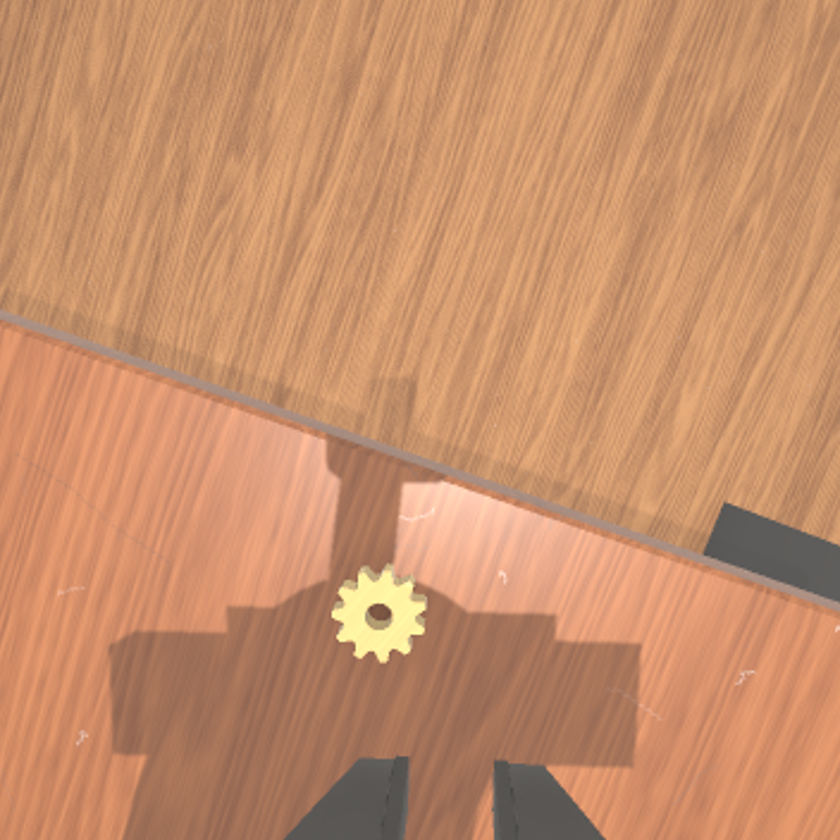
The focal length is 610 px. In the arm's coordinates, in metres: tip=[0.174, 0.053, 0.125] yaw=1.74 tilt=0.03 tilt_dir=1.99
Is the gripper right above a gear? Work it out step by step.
Gear: at (373, 628)
Where the gripper would land: (446, 609)
Gap right in the image ≈ -0.023 m
Gap up in the image ≈ -0.003 m
Image right, in the arm's axes = (cos(yaw), sin(yaw)) = (cos(1.74), sin(1.74)) = (-0.168, 0.986)
Image up, in the arm's axes = (-sin(yaw), cos(yaw)) = (-0.986, -0.168)
Move = gap right × image right + gap up × image up = -0.023 × (-0.168, 0.986) + (-0.003) × (-0.986, -0.168) = (0.007, -0.022) m
Goal = tip + move = (0.174, 0.053) + (0.007, -0.022) = (0.181, 0.031) m
Length of the move = √(0.007² + (-0.022)²) = 0.023 m
Lined up (within 0.02 m)? 0.023 ≥ 0.02, so no
